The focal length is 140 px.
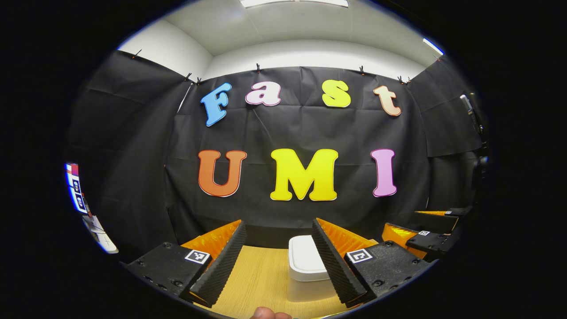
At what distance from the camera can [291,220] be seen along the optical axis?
66.4cm

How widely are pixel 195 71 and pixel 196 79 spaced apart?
0.439 feet

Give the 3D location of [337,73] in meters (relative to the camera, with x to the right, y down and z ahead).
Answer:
(0.411, -0.744, 0.797)

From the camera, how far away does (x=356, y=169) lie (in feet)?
2.272

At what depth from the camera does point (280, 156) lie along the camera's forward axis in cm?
72.7

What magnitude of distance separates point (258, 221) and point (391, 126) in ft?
3.272

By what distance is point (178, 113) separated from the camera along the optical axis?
81.2 centimetres

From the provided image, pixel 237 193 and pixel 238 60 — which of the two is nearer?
pixel 237 193

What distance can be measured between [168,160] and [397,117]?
5.109 ft

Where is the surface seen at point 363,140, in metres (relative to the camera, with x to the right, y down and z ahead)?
(0.469, -0.142, 0.711)

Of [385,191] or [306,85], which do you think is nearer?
[385,191]

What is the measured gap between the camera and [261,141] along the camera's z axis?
2.541ft

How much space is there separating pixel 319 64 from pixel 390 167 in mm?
1057

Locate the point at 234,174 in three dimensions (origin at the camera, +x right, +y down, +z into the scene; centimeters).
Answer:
(-25.9, 7.6, 73.7)

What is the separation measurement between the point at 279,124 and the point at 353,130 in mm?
430

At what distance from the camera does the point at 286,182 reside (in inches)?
27.76

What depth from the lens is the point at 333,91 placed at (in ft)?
2.569

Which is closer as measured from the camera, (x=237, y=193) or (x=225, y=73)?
(x=237, y=193)

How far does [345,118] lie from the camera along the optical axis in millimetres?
745

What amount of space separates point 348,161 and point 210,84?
48.44 inches

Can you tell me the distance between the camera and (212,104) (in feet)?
2.832
